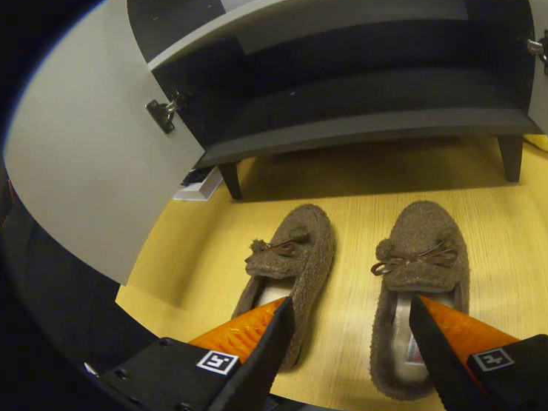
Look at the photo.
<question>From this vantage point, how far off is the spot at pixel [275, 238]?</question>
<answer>Around 26.4cm.</answer>
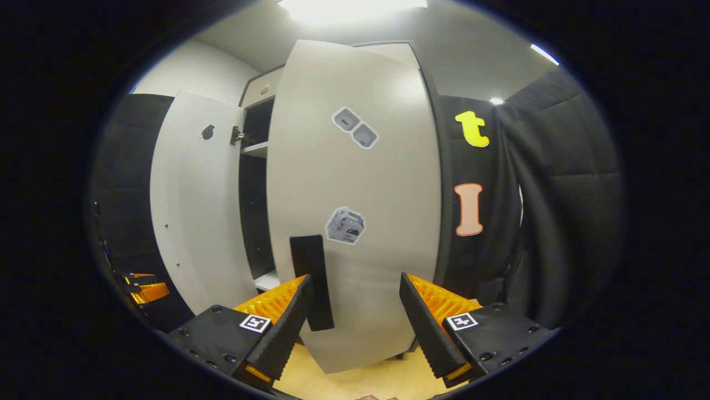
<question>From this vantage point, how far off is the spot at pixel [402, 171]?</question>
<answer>Around 26.3cm.</answer>
